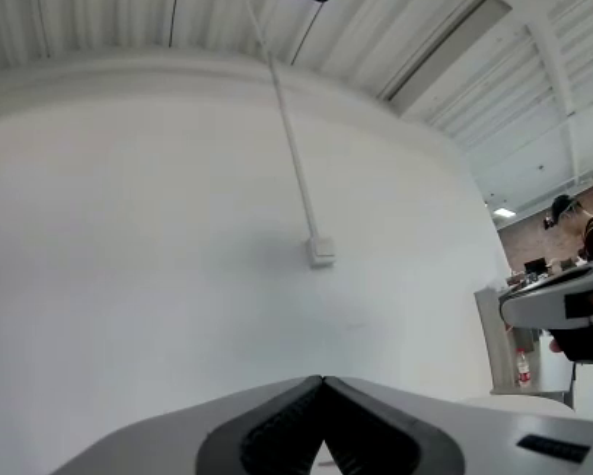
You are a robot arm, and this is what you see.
Prompt: Between the surface at <445, 375> and the surface at <415, 335>, what's the distance, in cm? Roughly is fine.
Response: 26 cm

Prompt: Tell me which of the surface at <394, 274> and the surface at <309, 308> sits nearer to the lens.
Response: the surface at <309, 308>

Prompt: Measure how far the surface at <123, 248> and the surface at <394, 274> are from each other. I need it in cm. Roughly is fine.
Response: 93 cm

